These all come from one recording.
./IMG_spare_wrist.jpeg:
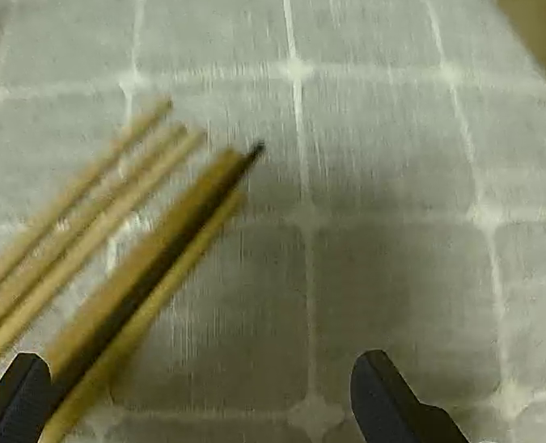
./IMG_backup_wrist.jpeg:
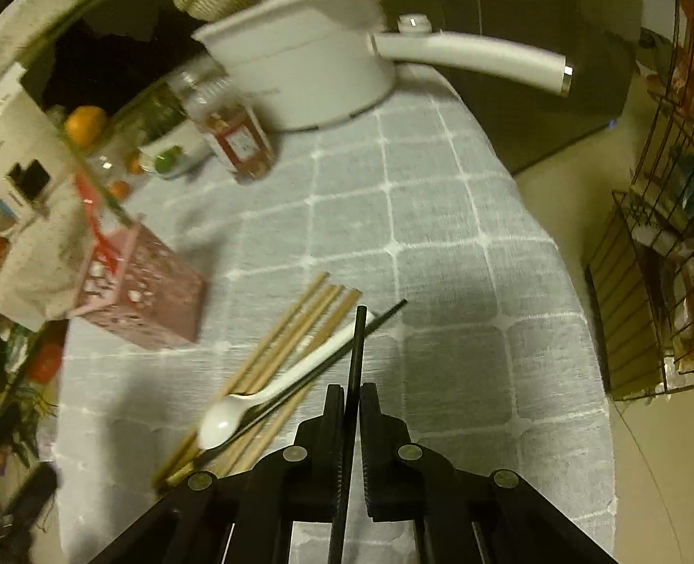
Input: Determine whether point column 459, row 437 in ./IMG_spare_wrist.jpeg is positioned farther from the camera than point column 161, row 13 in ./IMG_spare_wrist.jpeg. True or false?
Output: false
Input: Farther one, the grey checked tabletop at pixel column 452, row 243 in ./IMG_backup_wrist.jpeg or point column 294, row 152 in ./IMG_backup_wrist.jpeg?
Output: point column 294, row 152 in ./IMG_backup_wrist.jpeg
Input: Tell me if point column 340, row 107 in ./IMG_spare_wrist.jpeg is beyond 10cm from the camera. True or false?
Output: true
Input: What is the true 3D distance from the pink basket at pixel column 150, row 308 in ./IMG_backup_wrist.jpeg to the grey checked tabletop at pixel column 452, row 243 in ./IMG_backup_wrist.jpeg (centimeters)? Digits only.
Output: 23.4
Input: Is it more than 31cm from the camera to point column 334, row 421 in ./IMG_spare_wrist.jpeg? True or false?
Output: false
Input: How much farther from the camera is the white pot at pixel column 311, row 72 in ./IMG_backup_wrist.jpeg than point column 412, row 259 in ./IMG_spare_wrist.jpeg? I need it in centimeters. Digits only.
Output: 9.6
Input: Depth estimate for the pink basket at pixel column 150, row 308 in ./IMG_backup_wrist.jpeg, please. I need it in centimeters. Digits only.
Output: 19.9
